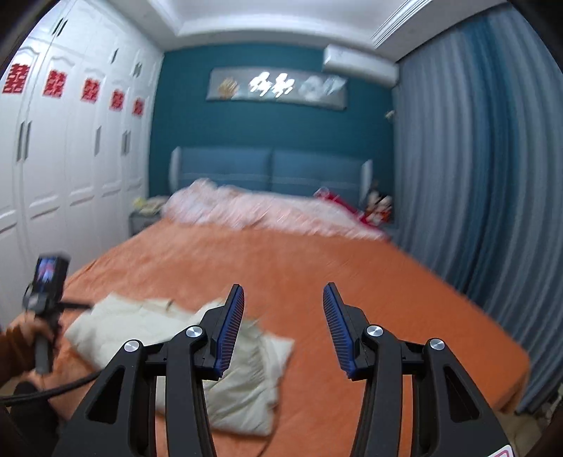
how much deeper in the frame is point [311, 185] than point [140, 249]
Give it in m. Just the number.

1.02

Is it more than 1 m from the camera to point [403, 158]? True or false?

true

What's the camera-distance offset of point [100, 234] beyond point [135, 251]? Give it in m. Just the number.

0.41

